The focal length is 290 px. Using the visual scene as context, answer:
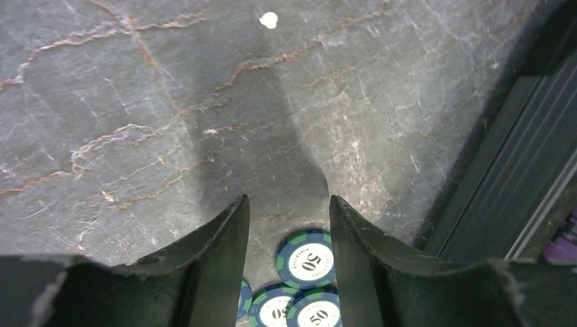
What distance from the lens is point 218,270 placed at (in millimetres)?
81

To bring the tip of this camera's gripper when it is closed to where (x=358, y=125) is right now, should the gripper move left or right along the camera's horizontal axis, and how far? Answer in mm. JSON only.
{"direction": "right", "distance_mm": 34}

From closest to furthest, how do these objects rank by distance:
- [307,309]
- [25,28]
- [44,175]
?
[25,28]
[44,175]
[307,309]

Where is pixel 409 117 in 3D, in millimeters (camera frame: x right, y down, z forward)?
(59, -24, 147)

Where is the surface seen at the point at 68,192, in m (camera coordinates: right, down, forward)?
(-0.106, 0.013, 0.137)

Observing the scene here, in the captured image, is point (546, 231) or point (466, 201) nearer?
point (546, 231)

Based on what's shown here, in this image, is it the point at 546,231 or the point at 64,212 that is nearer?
the point at 546,231

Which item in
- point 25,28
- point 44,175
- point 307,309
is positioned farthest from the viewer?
point 307,309

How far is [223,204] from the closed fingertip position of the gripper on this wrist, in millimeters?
34

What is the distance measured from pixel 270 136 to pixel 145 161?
0.195ft

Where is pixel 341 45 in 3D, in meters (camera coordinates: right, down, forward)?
(0.021, -0.053, 0.131)

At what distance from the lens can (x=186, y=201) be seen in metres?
0.147

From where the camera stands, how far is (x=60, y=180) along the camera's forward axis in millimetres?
135

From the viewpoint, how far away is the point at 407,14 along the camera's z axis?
0.130m

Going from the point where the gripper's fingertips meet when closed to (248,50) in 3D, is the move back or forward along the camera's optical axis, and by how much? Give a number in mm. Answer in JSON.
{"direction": "back", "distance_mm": 23}

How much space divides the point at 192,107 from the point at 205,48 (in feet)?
0.085

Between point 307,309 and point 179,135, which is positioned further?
point 307,309

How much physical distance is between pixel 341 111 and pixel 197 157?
2.84 inches

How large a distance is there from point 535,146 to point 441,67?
0.053m

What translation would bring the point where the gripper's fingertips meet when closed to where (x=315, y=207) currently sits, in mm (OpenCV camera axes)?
(14, 4, 9)

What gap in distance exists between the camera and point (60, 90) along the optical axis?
12.2 centimetres

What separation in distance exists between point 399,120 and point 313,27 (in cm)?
6.2

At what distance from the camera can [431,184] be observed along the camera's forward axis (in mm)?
163

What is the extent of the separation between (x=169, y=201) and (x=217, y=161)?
3.2 cm

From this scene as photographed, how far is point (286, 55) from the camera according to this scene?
0.423ft

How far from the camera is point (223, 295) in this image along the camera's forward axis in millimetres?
85

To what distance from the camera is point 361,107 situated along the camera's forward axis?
14.2 cm
